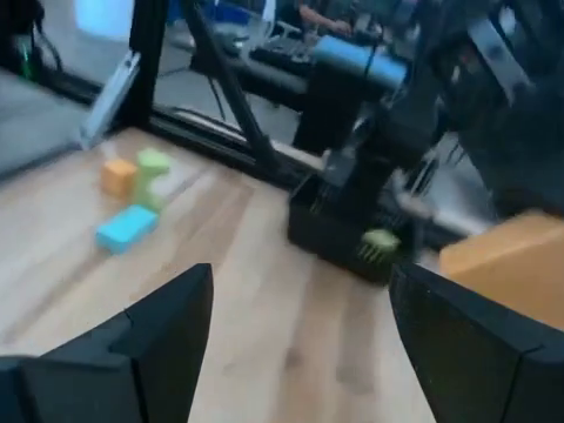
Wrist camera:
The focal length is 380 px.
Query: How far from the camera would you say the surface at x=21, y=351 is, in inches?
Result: Approx. 9.5 in
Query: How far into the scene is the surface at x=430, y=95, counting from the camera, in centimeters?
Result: Approx. 45.6 cm
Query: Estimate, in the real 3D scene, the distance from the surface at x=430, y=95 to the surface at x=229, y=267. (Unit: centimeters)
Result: Approx. 30.9 cm
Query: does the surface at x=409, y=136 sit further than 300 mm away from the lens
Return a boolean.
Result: True
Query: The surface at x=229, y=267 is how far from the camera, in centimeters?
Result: Approx. 38.0 cm
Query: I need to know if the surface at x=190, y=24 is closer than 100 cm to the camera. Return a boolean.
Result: True
